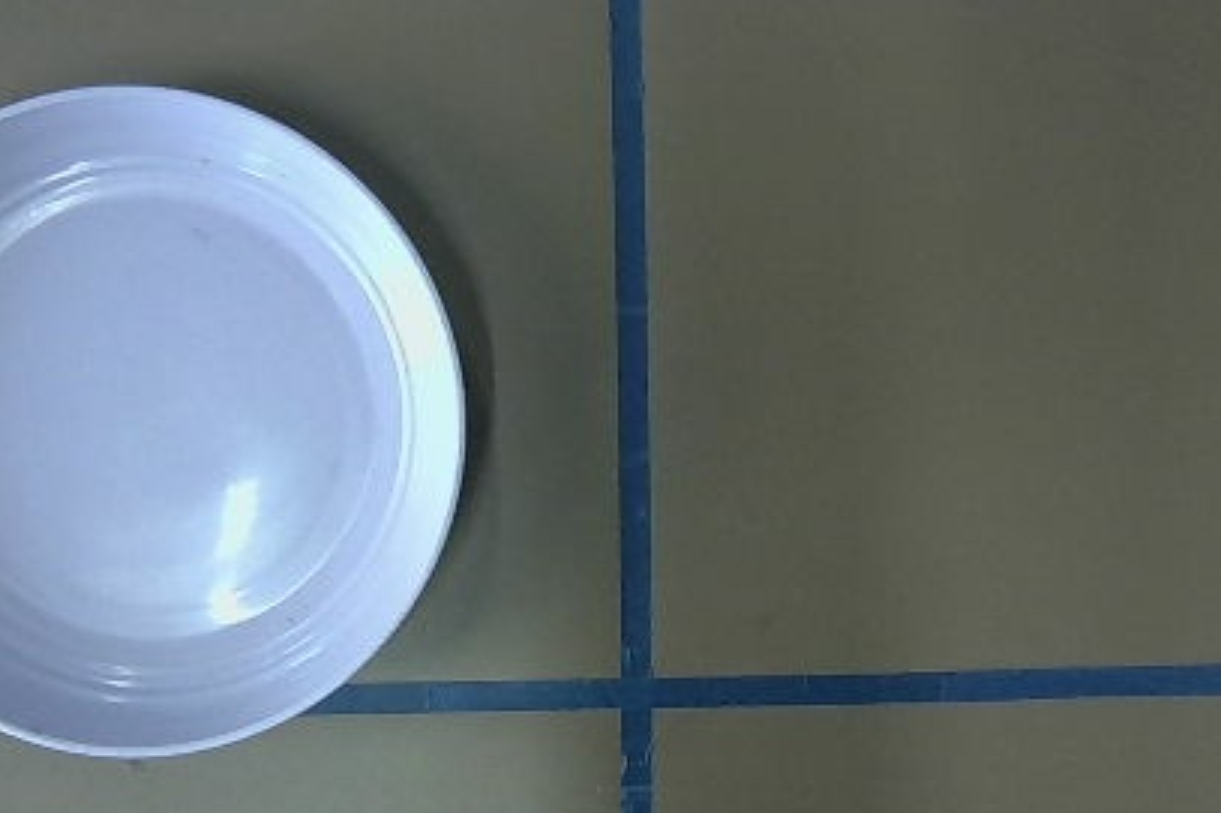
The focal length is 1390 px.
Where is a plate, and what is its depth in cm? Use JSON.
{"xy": [130, 406], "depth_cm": 43.5}
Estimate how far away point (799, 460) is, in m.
0.44
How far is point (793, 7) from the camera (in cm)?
43.5
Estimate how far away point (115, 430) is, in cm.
43.5
